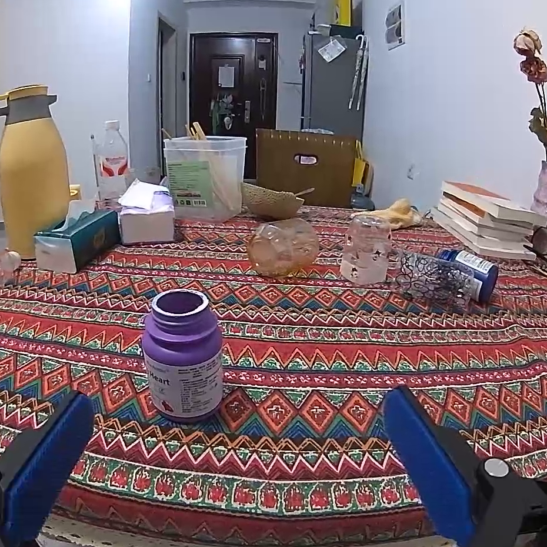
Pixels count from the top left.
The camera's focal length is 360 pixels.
If a pointer moved straight across the picture from right to left, would it pass the purple bottle located at 182,340 before the yellow thermos jug?
Answer: yes
Which side of centre, right or left, is the only one the yellow thermos jug is present in?
Answer: left
Of the statements the yellow thermos jug is nearer or the purple bottle located at 182,340 is nearer, regarding closeness to the lens, which one is an error?
Answer: the yellow thermos jug is nearer
